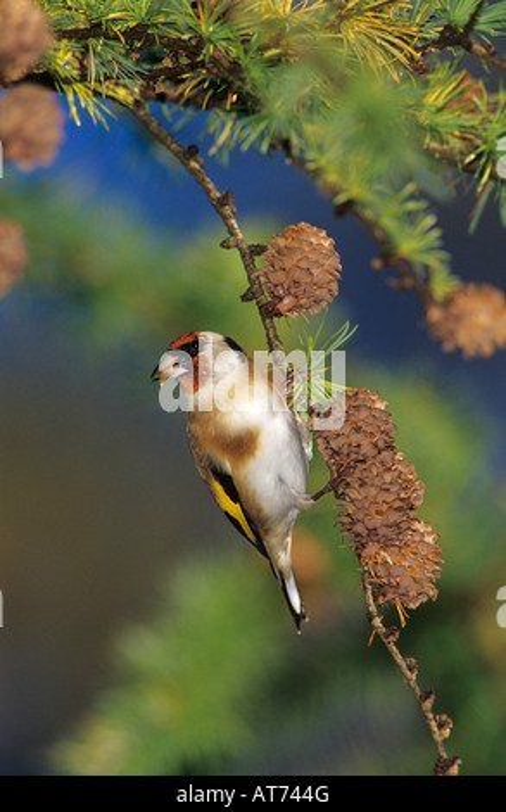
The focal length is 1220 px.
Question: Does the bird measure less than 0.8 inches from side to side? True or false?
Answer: False

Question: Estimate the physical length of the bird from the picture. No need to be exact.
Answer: Around 4 inches

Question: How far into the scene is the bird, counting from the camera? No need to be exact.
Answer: Around 18 inches

